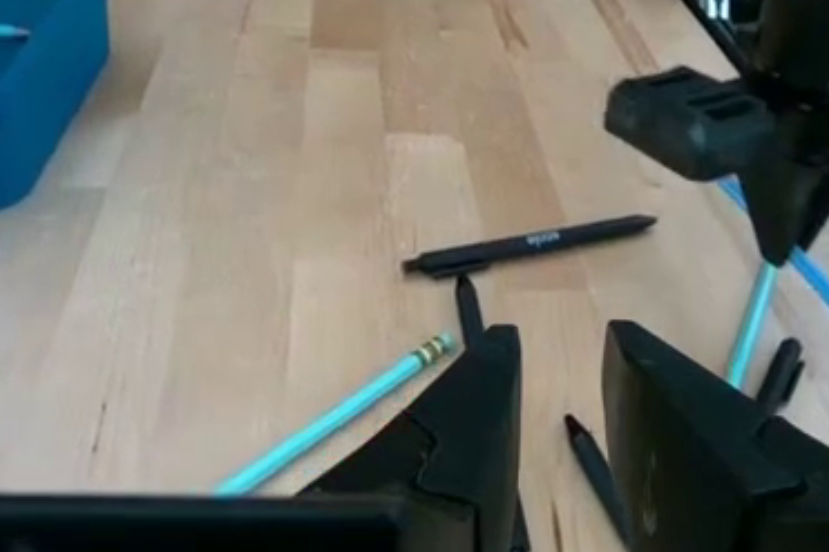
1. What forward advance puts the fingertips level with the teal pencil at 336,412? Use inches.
5.7 inches
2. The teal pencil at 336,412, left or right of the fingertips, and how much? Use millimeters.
Left: 70 millimeters
